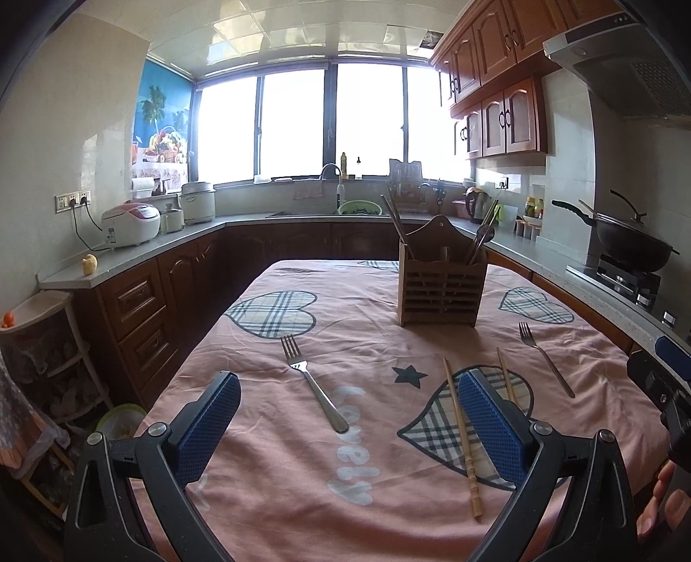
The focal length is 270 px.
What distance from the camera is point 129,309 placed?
2.512 ft

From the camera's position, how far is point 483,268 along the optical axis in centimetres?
41.0

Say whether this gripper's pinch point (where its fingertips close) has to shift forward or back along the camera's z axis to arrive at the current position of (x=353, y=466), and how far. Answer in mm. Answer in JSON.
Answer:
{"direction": "forward", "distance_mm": 75}

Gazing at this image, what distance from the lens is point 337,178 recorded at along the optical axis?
2033 mm

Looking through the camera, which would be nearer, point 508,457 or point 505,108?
point 508,457

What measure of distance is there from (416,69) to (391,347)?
103.10 inches

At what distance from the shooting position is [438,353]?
0.370 meters

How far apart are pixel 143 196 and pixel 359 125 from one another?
182.4 cm

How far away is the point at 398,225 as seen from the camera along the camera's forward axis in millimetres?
444

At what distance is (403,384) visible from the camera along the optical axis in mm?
314

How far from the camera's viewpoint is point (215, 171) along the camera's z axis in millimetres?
2117

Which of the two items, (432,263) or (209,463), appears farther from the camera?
(432,263)

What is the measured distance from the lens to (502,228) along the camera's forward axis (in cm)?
143.2

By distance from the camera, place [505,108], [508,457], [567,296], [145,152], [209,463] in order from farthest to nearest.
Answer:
[145,152]
[505,108]
[567,296]
[209,463]
[508,457]

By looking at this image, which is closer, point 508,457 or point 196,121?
point 508,457

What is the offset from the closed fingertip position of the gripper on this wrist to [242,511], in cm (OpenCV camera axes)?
(-8.7, 14.2, 2.0)

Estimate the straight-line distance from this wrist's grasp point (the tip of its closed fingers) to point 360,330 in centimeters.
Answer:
31.0

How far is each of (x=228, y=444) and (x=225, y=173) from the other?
253.3cm

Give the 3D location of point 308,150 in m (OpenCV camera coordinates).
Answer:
(-0.358, -1.267, 2.095)

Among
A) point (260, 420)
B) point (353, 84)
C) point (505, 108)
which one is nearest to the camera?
point (260, 420)

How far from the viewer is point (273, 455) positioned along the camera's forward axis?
0.698 ft

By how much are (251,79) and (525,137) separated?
2.331m

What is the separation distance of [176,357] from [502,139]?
6.935 ft

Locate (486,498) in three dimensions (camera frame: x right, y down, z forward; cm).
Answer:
(11.7, 17.4, 15.5)

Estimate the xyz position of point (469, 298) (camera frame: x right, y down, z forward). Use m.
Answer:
(0.209, 0.006, 0.431)

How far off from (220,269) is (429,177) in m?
1.877

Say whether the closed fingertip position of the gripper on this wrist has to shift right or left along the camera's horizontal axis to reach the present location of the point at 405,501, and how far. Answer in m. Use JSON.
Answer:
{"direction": "right", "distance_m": 0.047}
